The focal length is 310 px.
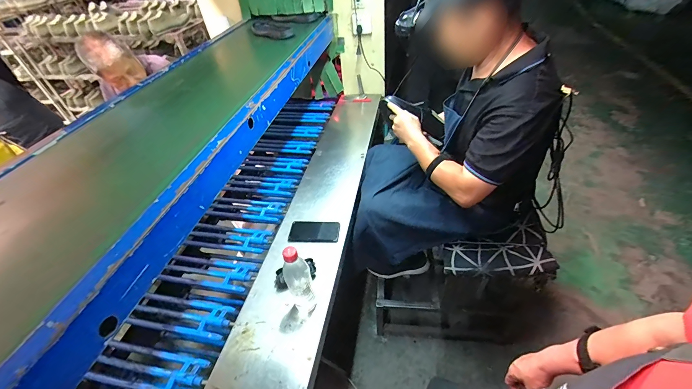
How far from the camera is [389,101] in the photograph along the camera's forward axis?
3.170 ft

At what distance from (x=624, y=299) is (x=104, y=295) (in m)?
1.892

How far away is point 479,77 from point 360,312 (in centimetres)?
109.5

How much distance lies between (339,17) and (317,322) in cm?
142.4

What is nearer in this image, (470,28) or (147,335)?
(470,28)

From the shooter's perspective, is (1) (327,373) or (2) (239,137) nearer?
(2) (239,137)

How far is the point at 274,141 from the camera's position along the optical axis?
4.958ft

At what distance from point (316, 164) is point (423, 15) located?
25.83 inches

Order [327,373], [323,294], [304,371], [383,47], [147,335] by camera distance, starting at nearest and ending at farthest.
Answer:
[304,371] < [323,294] < [147,335] < [327,373] < [383,47]

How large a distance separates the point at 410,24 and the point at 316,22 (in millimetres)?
866

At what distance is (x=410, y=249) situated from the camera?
1.053 meters

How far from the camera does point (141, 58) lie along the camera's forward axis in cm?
139.5

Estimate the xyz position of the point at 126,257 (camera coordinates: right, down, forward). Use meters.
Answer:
(-0.319, 0.091, 0.444)

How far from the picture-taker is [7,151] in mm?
921

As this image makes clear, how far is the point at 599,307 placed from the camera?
1.362m

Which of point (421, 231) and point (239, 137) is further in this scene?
point (421, 231)

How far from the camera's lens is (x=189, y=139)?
1363 millimetres

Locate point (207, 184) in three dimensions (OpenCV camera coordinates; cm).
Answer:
(-27.7, -2.0, 61.1)

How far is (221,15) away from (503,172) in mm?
1608

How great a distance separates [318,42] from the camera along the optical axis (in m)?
1.241

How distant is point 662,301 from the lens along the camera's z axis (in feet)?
4.520

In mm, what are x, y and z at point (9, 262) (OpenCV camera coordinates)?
(-520, 106, 472)

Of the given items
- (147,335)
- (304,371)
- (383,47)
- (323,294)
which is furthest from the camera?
(383,47)
